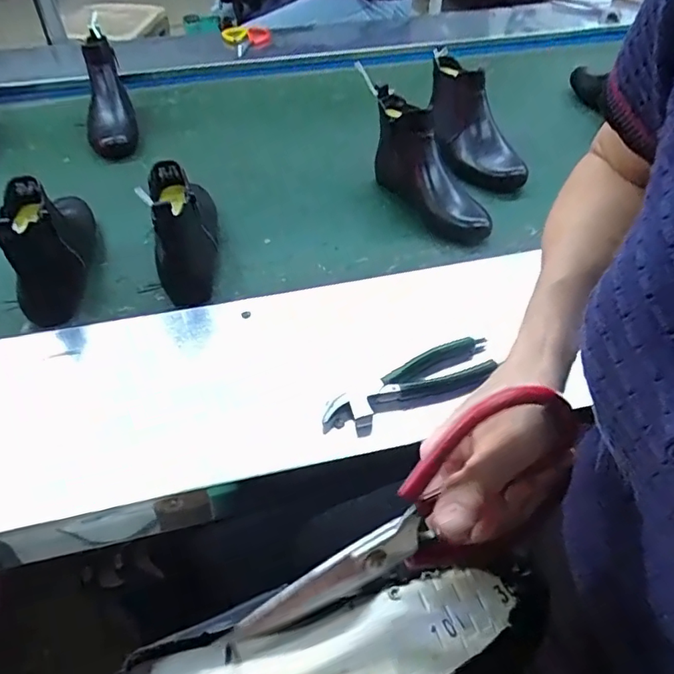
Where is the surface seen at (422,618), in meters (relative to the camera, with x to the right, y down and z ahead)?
(0.044, 0.144, 0.271)

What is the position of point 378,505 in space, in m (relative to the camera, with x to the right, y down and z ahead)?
(0.037, 0.152, 0.478)

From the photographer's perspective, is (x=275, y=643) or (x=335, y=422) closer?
(x=275, y=643)

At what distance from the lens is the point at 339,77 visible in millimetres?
1153

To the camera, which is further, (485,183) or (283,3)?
(283,3)

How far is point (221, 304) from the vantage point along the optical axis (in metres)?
0.605

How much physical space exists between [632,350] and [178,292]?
56.4 centimetres

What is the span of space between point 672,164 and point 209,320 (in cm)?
48.7

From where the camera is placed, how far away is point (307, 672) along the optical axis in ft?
0.842

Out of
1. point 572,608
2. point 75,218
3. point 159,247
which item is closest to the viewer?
point 572,608

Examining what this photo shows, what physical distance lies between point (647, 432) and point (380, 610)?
16.0cm

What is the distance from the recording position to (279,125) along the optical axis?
106.1 centimetres

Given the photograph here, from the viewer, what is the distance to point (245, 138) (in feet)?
3.333

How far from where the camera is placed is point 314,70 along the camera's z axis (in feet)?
3.881

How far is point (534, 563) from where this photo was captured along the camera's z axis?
375 mm

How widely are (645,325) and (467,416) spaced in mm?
86

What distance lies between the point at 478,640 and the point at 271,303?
0.426 m

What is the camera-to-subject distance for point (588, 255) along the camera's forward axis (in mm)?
335

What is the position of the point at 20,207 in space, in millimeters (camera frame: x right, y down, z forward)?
(-367, -150, 614)

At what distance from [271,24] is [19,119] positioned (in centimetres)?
65.3

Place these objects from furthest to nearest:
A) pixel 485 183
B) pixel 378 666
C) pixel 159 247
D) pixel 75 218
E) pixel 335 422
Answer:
pixel 485 183 > pixel 75 218 > pixel 159 247 > pixel 335 422 > pixel 378 666

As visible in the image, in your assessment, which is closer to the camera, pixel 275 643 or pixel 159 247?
pixel 275 643

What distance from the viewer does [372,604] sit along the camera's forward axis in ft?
0.901
